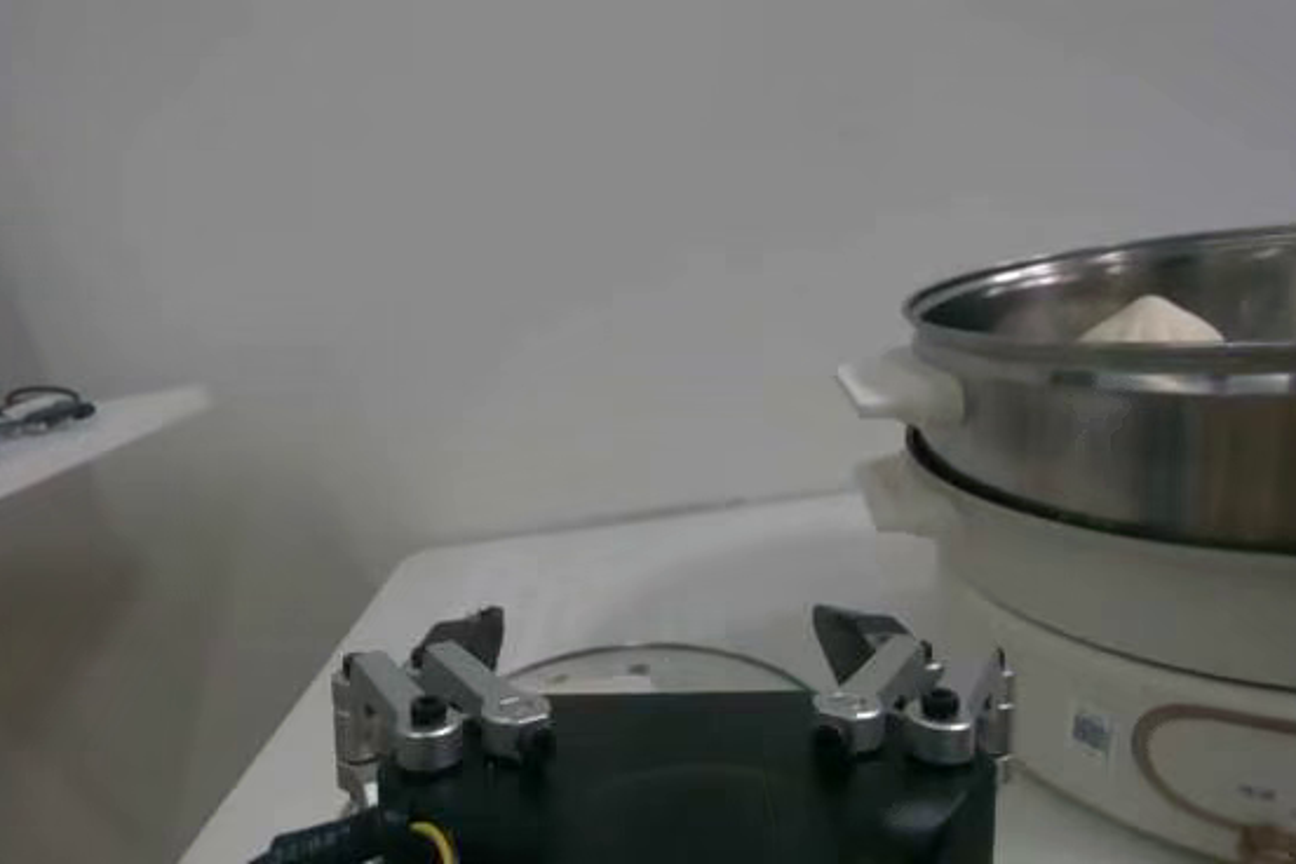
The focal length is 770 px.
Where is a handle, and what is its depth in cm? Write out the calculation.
Position in the image: (898, 388)
Edges: (841, 387), (959, 387)
Size in pixels = 959 − 841 = 118 px
Actual size ≈ 5.4 cm
Depth = focal length × actual size / size in pixels = 770 × 5.4 / 118 = 35.2 cm
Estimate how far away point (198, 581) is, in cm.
82.3
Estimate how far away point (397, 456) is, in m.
0.766
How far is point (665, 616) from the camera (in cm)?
58.1
